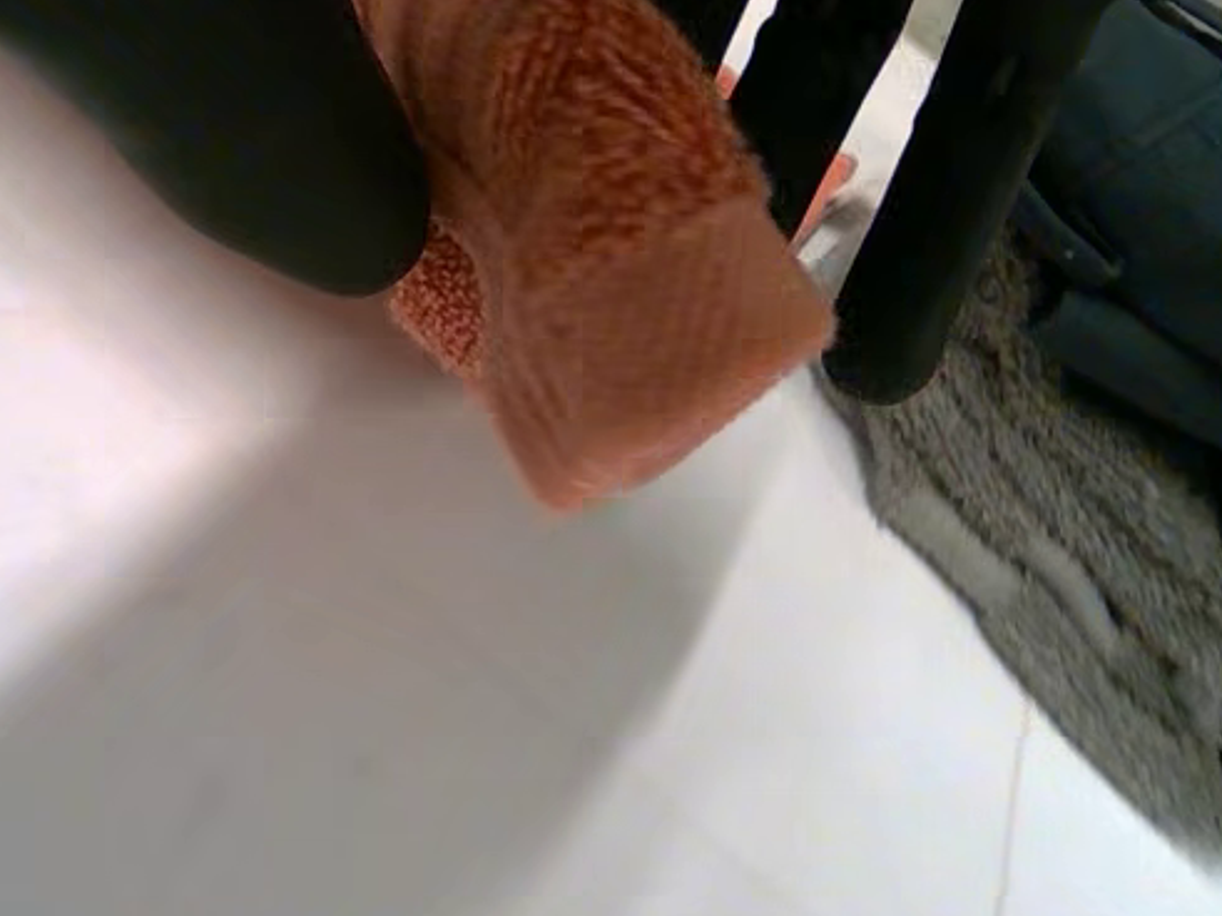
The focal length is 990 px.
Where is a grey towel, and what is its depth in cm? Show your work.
Pixel: (1083, 581)
Opposite edges: (999, 655), (1208, 502)
Span in pixels = √((1208 - 999)² + (655 - 502)²) = 259 px
Real span ≈ 6.1 cm
Depth = focal length · real span / span in pixels = 990 · 6.1 / 259 = 23.3 cm
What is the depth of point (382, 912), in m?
0.150
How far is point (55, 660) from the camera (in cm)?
14.6
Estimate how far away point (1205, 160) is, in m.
0.189
